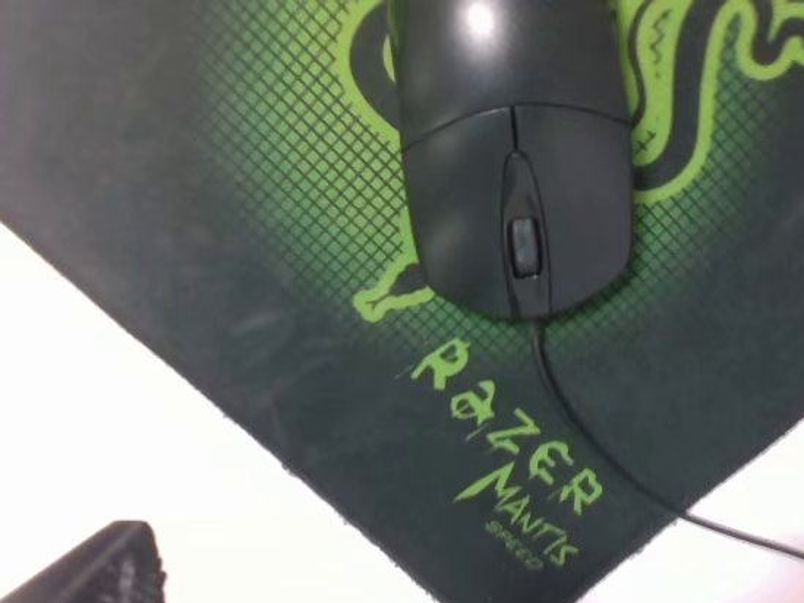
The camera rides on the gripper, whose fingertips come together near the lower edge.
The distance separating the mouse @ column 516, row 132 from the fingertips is 13 centimeters.
